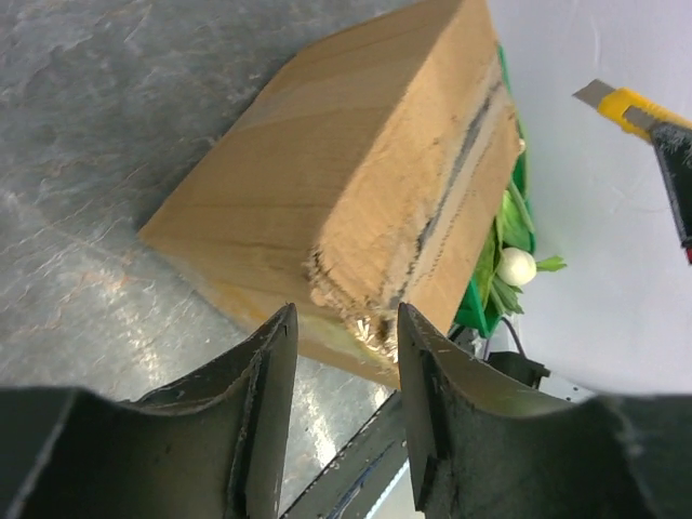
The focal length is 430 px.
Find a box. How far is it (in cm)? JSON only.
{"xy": [344, 202], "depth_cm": 20.5}
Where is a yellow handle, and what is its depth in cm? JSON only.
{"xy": [613, 105], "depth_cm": 30.0}
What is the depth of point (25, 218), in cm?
25.5
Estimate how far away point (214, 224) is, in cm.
24.9
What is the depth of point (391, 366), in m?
0.244
